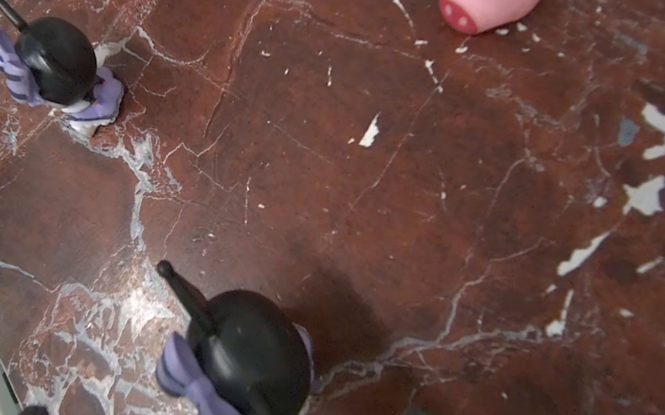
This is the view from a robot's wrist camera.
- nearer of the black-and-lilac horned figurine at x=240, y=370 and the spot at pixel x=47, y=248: black-and-lilac horned figurine at x=240, y=370
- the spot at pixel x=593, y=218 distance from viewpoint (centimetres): 16.3
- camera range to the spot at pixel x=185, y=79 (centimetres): 18.9
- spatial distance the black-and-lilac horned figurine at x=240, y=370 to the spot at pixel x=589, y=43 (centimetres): 15.7
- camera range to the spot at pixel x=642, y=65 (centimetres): 17.1
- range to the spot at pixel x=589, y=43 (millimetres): 175
